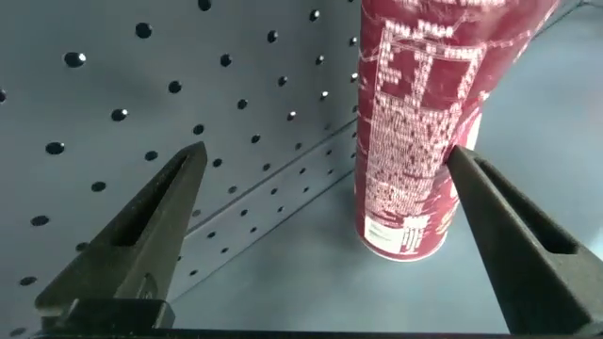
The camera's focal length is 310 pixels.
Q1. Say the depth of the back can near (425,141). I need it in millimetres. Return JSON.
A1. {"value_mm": 123}

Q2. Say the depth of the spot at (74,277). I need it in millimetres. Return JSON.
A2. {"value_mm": 70}

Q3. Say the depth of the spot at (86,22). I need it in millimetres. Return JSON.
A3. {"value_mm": 102}

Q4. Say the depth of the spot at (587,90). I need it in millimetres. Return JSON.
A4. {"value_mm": 307}

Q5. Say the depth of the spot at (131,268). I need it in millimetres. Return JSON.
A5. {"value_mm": 73}

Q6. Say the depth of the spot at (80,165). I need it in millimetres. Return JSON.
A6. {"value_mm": 129}

